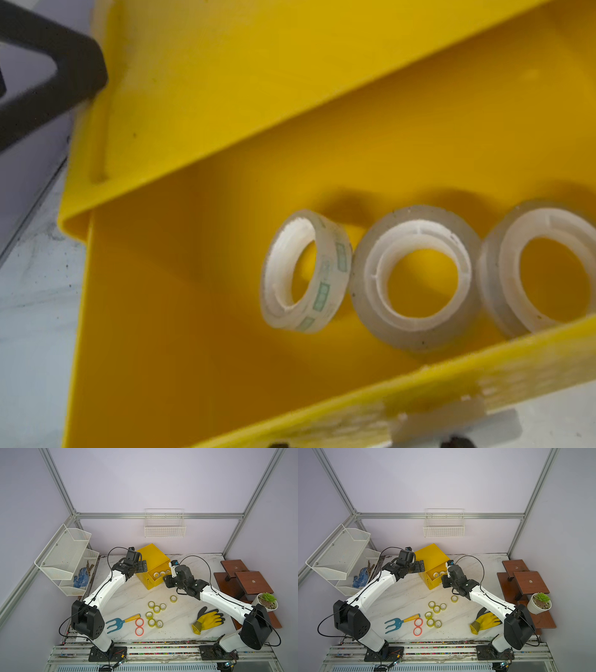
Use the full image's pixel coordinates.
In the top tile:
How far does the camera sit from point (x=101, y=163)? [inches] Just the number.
5.8
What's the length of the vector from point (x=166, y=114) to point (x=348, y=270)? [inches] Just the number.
3.0
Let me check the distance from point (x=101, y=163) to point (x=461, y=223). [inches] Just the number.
4.7
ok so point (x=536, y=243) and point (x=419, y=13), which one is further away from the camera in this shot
point (x=536, y=243)
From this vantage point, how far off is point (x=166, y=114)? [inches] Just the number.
5.7
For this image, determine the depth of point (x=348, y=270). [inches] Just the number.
5.9
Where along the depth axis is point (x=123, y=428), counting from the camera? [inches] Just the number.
5.2
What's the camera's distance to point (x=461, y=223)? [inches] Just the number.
5.4
